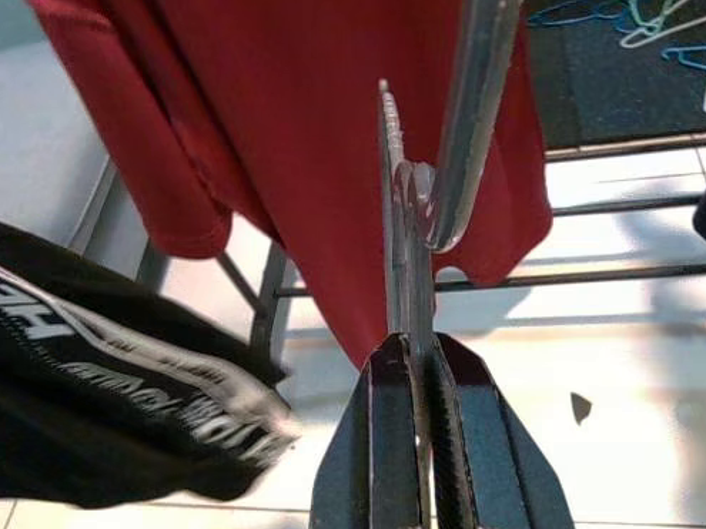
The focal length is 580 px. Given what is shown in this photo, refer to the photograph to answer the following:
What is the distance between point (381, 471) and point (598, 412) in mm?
824

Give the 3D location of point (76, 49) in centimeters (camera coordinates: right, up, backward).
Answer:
(-16.3, 12.7, -34.8)

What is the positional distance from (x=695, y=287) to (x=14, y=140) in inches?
42.24

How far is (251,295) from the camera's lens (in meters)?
0.78

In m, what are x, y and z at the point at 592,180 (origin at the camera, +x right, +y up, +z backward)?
(0.424, 0.149, -1.014)

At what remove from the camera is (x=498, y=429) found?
7.6 centimetres

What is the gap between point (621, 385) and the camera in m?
0.81

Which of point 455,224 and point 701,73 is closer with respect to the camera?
point 455,224

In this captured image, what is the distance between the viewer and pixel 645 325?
85.3cm

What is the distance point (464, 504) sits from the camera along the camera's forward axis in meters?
0.07

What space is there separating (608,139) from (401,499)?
1121 millimetres

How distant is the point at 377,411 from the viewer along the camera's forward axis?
78mm

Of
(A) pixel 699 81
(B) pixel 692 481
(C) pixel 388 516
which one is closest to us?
(C) pixel 388 516

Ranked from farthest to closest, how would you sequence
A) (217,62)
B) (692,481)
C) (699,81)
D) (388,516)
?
(699,81), (692,481), (217,62), (388,516)

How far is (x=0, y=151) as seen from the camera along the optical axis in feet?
2.98

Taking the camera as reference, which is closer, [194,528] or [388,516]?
[388,516]

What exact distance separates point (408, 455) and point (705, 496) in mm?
816

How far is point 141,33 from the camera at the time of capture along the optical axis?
14.30 inches

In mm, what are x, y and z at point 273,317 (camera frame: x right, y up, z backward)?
(-115, -76, -839)

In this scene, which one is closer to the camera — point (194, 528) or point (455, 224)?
point (455, 224)

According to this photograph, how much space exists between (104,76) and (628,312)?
79.0cm

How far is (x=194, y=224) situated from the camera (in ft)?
1.47

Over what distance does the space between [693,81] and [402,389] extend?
1235 mm
